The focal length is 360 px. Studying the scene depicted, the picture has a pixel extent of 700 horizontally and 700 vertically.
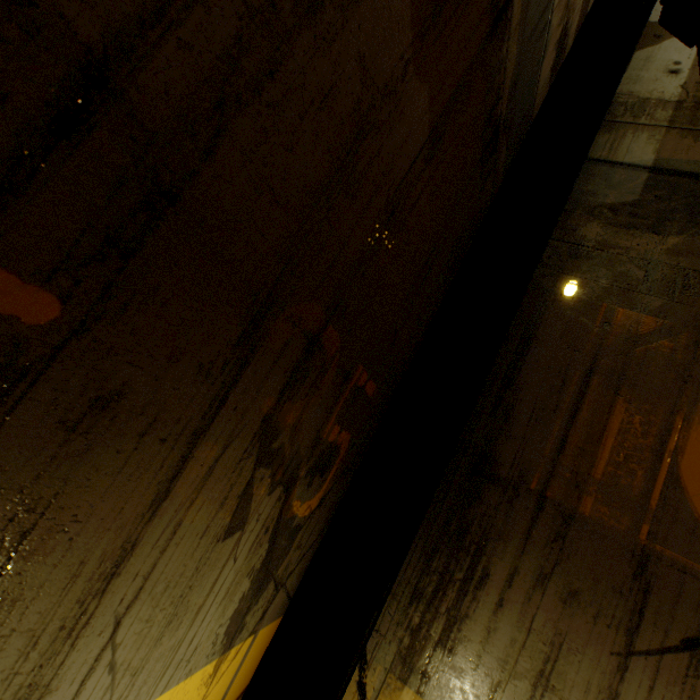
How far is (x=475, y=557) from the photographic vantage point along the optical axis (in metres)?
2.22

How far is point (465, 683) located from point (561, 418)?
1644 millimetres

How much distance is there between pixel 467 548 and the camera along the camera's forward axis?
225 cm

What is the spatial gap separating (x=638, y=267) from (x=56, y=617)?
3.47 m

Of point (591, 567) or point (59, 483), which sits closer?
point (59, 483)

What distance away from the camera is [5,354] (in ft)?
1.77

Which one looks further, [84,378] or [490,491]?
[490,491]

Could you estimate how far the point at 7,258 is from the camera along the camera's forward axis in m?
0.50

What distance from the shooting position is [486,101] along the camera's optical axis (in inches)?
74.8

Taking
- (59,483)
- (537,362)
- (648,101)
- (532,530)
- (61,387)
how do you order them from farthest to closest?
(648,101)
(537,362)
(532,530)
(59,483)
(61,387)

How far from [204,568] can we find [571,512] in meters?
2.07

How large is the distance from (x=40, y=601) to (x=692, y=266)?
3659mm

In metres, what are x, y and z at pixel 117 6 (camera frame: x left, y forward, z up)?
(0.32, 0.50, 0.47)

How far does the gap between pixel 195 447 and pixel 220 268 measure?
482mm

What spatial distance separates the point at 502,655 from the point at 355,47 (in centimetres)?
284

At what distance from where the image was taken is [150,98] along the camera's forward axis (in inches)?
22.7

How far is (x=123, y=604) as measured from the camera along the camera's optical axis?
952 mm

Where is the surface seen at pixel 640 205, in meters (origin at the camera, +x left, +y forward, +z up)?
(-2.23, 2.77, 1.11)

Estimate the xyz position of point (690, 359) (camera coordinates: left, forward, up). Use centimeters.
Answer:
(-218, 230, -6)

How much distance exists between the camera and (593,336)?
8.23 feet

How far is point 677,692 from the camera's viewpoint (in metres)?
1.78

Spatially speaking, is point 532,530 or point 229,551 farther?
point 532,530

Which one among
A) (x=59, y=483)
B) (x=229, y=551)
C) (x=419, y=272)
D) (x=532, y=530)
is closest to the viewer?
(x=59, y=483)
